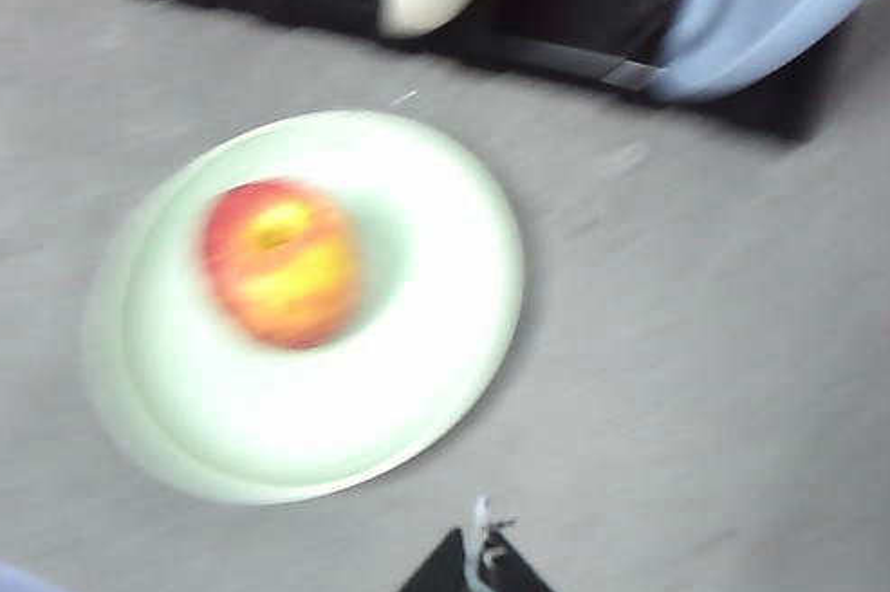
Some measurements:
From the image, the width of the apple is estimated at 65 millimeters.
